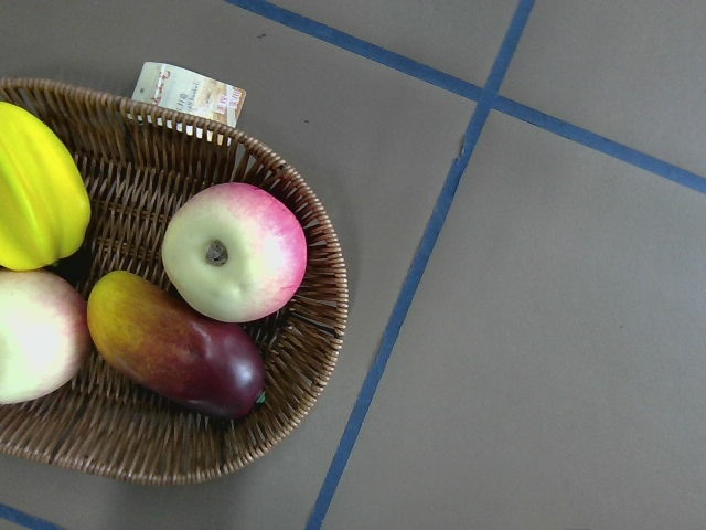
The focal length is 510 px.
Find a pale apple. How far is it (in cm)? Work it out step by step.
Location: (234, 245)
Endpoints: (185, 203), (284, 302)
Size in the image = √((284 − 185)² + (302 − 203)²) = 140 px
Actual size ≈ 7.8 cm
Distance = focal length × actual size / size in the image = 510 × 7.8 / 140 = 28.4 cm
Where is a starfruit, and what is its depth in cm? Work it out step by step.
Location: (45, 204)
Endpoints: (45, 124), (45, 265)
Size in the image = 265 − 124 = 141 px
Actual size ≈ 8.5 cm
Distance = focal length × actual size / size in the image = 510 × 8.5 / 141 = 30.7 cm
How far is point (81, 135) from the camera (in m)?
0.33
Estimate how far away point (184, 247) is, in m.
0.28
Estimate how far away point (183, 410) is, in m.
0.35
